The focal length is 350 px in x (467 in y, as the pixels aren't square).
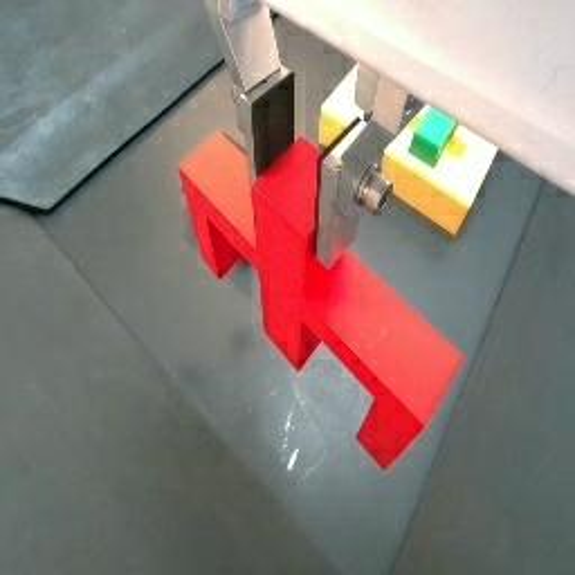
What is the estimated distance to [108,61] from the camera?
0.535 m

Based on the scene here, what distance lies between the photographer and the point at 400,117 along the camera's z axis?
0.318ft

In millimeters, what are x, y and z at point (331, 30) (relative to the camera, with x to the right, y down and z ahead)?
(11, -41, 73)

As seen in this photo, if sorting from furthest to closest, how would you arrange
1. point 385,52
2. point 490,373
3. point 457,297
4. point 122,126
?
point 122,126 > point 457,297 > point 490,373 > point 385,52

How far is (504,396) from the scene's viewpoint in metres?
0.356

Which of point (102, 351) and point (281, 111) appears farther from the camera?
point (102, 351)

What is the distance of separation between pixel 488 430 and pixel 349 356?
10.93 inches

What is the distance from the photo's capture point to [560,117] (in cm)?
5.3

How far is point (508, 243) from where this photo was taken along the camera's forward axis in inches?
19.10

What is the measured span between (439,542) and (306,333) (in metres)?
0.237

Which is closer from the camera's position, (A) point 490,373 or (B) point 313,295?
(B) point 313,295

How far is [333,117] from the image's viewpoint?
0.508m

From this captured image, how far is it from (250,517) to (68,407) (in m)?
0.178

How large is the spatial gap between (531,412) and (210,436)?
316mm

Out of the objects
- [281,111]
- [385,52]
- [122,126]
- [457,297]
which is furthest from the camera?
[122,126]

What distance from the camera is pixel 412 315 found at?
150 millimetres

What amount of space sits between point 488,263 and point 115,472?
1.562ft

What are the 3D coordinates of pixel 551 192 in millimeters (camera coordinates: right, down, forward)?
(389, -103, 500)

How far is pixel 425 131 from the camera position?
0.453 meters

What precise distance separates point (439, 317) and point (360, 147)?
380 millimetres

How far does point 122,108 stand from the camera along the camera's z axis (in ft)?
1.792

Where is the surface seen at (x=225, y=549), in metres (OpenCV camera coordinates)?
(-0.045, 0.162, 0.286)

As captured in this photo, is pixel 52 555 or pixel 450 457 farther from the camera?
pixel 450 457
